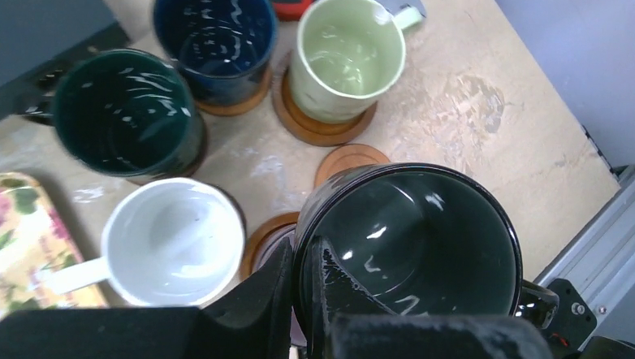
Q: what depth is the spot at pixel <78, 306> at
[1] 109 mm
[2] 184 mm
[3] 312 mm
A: [3]
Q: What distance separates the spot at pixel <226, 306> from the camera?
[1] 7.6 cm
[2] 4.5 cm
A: [1]
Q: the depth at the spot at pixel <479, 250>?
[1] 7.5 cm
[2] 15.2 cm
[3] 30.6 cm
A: [2]
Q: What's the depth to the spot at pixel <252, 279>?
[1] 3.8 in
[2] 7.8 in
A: [1]
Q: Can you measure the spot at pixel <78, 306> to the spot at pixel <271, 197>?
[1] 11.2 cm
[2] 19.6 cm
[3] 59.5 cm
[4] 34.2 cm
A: [2]
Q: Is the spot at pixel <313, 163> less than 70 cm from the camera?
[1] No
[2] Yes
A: [2]
